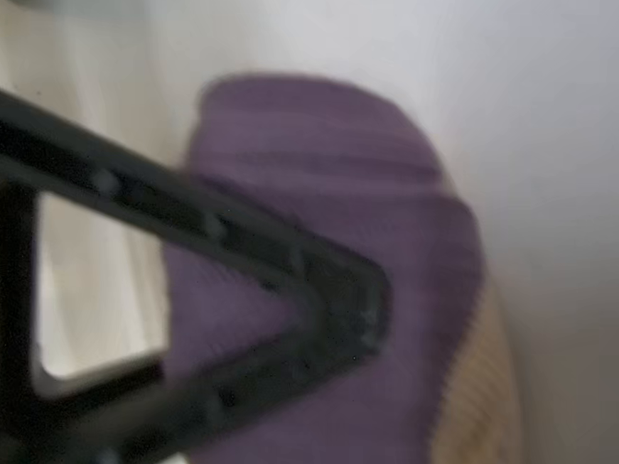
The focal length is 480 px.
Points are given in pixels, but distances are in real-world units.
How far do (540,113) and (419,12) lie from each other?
0.104ft

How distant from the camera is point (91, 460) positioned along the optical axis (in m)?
0.065

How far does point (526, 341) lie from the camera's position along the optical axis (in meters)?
0.088

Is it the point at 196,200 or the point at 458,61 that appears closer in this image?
the point at 196,200

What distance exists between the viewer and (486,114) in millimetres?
89

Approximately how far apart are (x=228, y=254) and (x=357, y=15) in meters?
0.063

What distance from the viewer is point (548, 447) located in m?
0.086

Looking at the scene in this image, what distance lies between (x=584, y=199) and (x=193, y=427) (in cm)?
7.3

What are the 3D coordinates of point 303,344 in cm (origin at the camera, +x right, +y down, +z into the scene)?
(-0.1, 1.8, 8.0)

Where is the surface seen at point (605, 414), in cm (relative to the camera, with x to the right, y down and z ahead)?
(5.4, 3.1, 7.7)

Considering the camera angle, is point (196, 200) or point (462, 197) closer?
point (196, 200)

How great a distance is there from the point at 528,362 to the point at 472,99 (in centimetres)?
4.9

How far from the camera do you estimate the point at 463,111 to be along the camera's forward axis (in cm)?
9.2

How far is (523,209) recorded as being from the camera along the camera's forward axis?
85 millimetres

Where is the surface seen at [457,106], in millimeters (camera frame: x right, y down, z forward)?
(30, -23, 93)

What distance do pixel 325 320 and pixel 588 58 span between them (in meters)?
0.059

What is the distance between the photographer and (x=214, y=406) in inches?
2.91

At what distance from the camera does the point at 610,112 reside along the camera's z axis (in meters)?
0.072

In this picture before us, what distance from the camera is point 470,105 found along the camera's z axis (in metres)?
0.091
